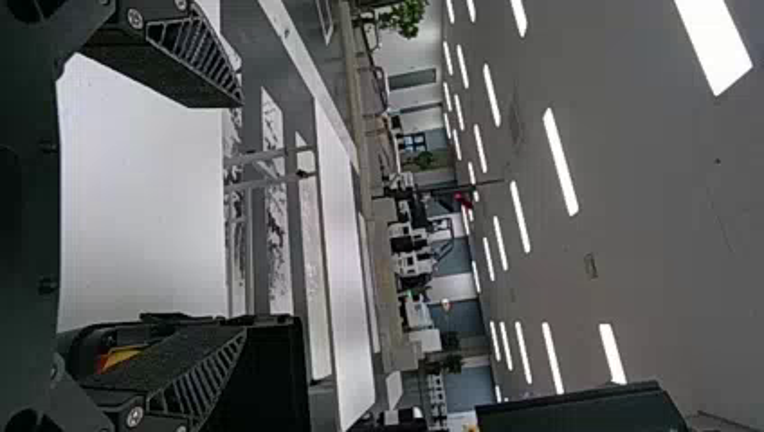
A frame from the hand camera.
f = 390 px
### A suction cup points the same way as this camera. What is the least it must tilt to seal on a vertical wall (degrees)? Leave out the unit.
6

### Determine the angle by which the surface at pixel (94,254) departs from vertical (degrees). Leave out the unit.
90

